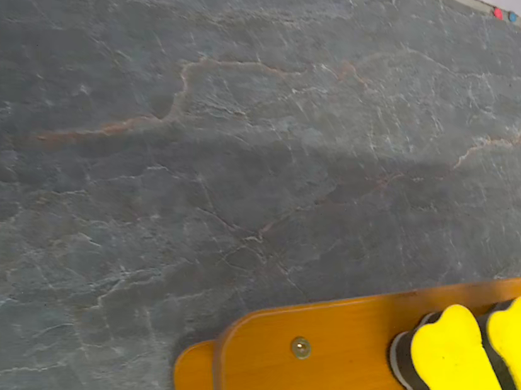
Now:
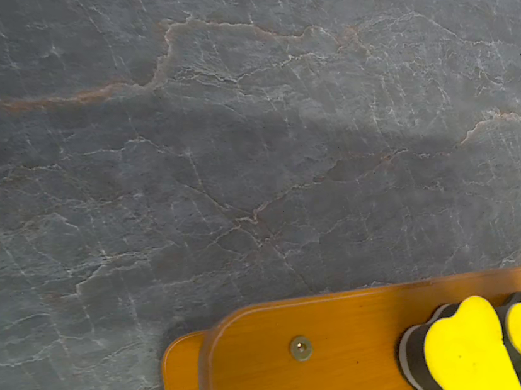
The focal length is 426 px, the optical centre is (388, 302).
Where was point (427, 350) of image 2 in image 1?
[413, 351]
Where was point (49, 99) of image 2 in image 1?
[78, 132]
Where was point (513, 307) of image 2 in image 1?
[493, 315]
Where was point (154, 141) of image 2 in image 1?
[170, 168]
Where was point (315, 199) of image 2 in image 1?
[316, 220]
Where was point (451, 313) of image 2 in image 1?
[435, 319]
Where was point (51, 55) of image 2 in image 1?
[81, 92]
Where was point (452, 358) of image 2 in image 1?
[436, 359]
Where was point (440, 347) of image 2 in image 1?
[425, 349]
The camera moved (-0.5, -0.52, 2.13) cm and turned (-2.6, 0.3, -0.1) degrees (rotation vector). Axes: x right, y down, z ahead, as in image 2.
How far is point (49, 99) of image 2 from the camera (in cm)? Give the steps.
Match in image 1: (78, 132)
Lens distortion: small, but non-square pixels can throw off triangulation
Estimated depth ≈ 22.9 cm
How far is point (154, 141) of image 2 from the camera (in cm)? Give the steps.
Match in image 1: (170, 168)
Lens distortion: small, but non-square pixels can throw off triangulation
Estimated depth ≈ 25.5 cm
